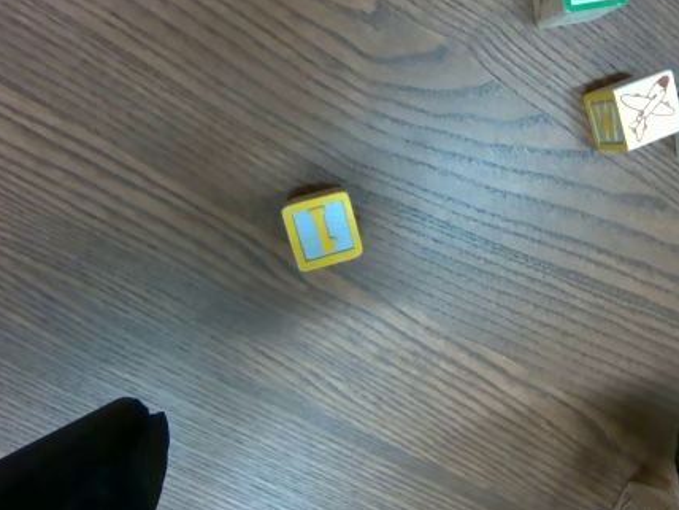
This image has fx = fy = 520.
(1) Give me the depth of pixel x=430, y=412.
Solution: 28.1 centimetres
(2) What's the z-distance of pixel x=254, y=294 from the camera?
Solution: 26.5 centimetres
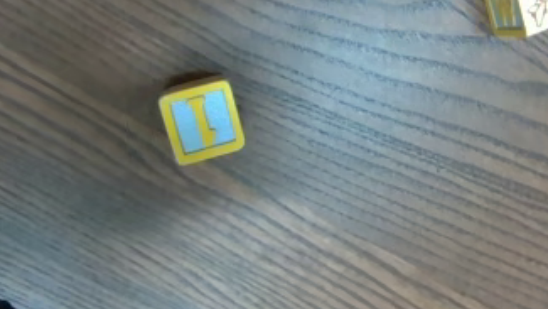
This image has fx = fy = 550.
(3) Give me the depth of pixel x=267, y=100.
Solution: 25.8 centimetres
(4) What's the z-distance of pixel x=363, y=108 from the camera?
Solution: 26.5 centimetres
